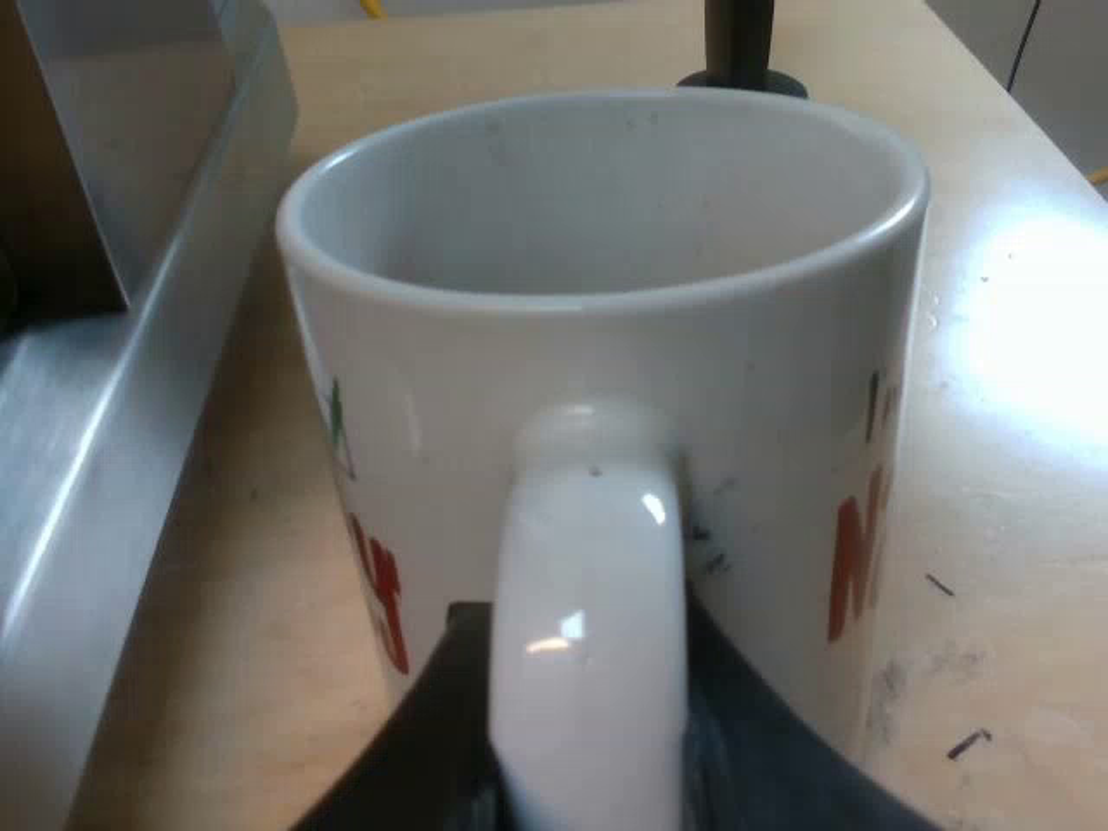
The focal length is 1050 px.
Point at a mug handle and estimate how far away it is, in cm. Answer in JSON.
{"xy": [586, 688], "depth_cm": 8.4}
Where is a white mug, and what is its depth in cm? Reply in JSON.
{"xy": [606, 319], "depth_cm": 11.0}
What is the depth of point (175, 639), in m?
0.216
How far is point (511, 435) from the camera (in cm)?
11.6
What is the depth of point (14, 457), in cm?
17.9
